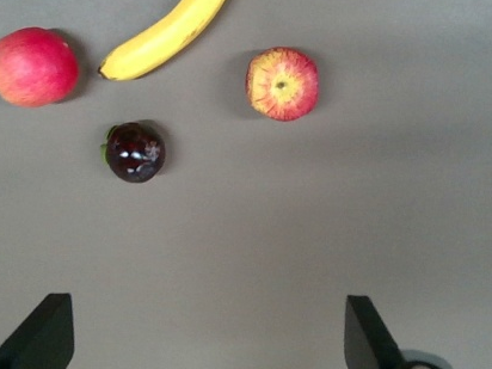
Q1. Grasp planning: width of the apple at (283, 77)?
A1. 2.6 inches

